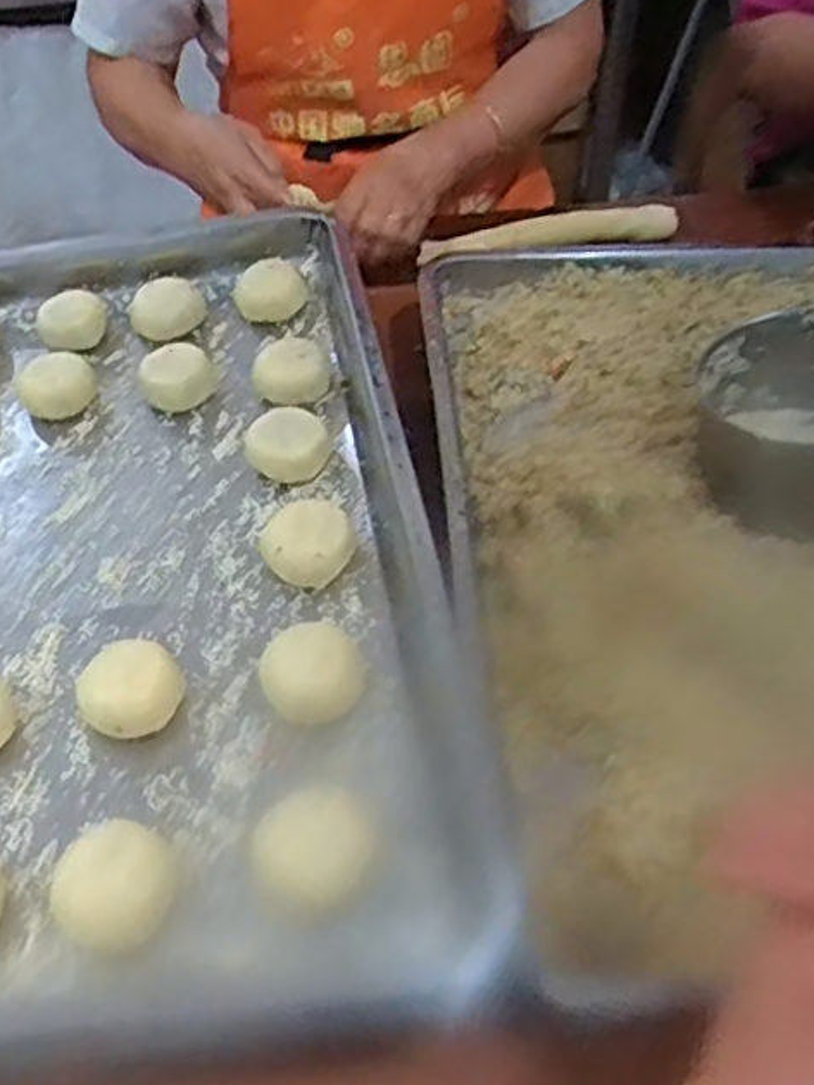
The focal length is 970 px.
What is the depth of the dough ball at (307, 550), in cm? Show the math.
Endpoints: (257, 545), (356, 545)
True size ≈ 5.6 cm
Size in pixels = 356 − 257 = 99 px
Depth = focal length × true size ÷ size in pixels = 970 × 5.6 ÷ 99 = 54.9 cm
